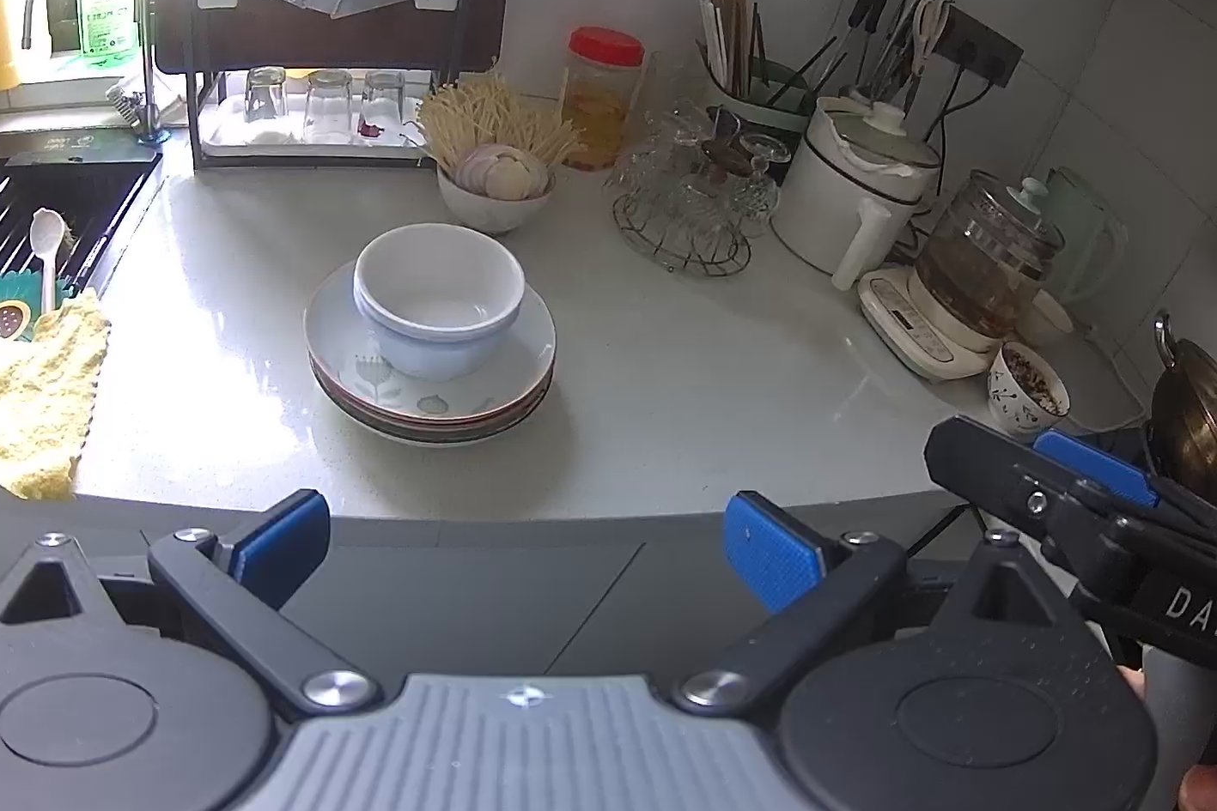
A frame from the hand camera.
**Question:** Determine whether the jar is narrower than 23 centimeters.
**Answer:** yes

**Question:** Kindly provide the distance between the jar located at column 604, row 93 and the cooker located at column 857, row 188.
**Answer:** 32.7 centimeters

